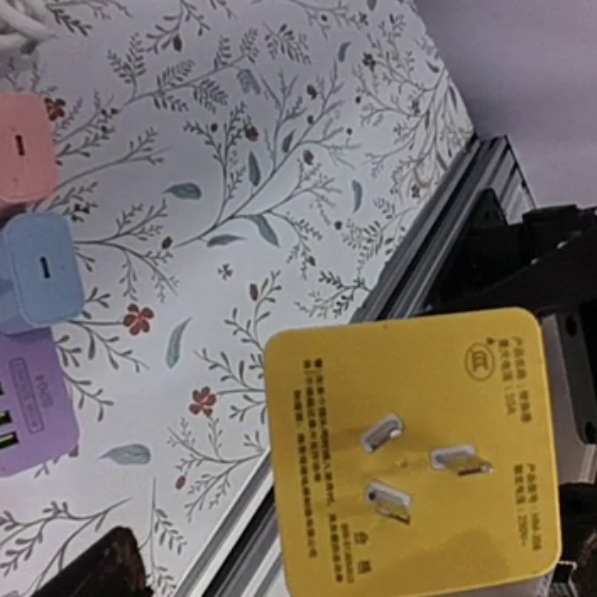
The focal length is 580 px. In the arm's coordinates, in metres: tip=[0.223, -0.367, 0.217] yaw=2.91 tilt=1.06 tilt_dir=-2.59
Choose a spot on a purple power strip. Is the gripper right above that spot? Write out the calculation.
Purple power strip: pixel (16, 413)
Where the gripper would land: (274, 548)
Offset right in the image: about 0.001 m
Offset up in the image: about 0.019 m
Image right, in the arm's axes = (cos(yaw), sin(yaw)) = (cos(2.91), sin(2.91)) = (-0.973, 0.230)
Image up, in the arm's axes = (-sin(yaw), cos(yaw)) = (-0.230, -0.973)
Move = offset right * image right + offset up * image up = 0.001 * (-0.973, 0.230) + 0.019 * (-0.230, -0.973) = (-0.005, -0.018) m
Goal = tip + move = (0.223, -0.367) + (-0.005, -0.018) = (0.218, -0.385) m
Distance to move = sqrt((-0.005)^2 + (-0.018)^2) = 0.019 m
Lined up (within 0.02 m)? 0.019 < 0.02, so yes
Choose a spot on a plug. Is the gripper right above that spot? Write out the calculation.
Plug: pixel (9, 147)
Where the gripper would land: (274, 548)
Offset right in the image: about -0.028 m
Offset up in the image: about 0.116 m
Image right, in the arm's axes = (cos(yaw), sin(yaw)) = (cos(2.91), sin(2.91)) = (-0.973, 0.230)
Image up, in the arm's axes = (-sin(yaw), cos(yaw)) = (-0.230, -0.973)
Move = offset right * image right + offset up * image up = -0.028 * (-0.973, 0.230) + 0.116 * (-0.230, -0.973) = (0.001, -0.119) m
Goal = tip + move = (0.223, -0.367) + (0.001, -0.119) = (0.224, -0.486) m
Distance to move = sqrt(0.001^2 + (-0.119)^2) = 0.119 m
Lined up (within 0.02 m)? 0.119 >= 0.02, so no
